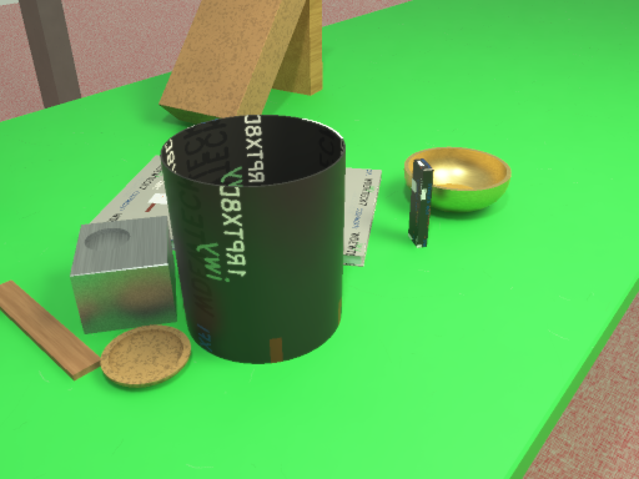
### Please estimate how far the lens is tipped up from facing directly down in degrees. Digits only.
59

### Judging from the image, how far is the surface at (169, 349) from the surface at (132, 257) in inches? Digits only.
2.6

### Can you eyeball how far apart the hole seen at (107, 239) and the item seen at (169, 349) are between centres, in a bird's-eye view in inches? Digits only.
3.3

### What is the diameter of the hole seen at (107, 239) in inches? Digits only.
1.2

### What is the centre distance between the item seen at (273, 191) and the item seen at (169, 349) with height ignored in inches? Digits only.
3.4

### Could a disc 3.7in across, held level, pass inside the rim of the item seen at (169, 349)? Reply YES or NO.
NO

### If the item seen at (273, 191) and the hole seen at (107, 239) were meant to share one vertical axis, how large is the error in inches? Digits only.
4.3

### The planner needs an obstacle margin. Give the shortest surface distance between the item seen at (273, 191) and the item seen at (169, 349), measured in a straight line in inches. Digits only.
0.2

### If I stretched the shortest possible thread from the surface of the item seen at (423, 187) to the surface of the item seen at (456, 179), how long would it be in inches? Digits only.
0.9

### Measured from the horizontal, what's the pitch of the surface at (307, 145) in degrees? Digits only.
90

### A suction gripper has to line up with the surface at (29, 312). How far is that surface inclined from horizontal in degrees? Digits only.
0

